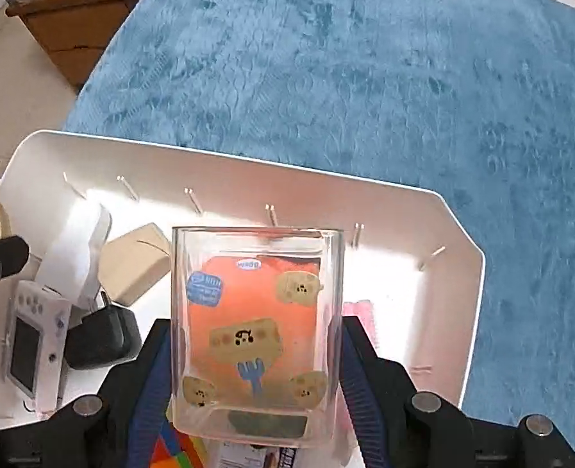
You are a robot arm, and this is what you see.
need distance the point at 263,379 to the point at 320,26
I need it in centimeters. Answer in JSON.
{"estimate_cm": 35.7}

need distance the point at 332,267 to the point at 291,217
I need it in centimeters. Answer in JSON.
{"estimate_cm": 15.1}

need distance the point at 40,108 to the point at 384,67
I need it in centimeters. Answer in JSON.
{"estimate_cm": 143.0}

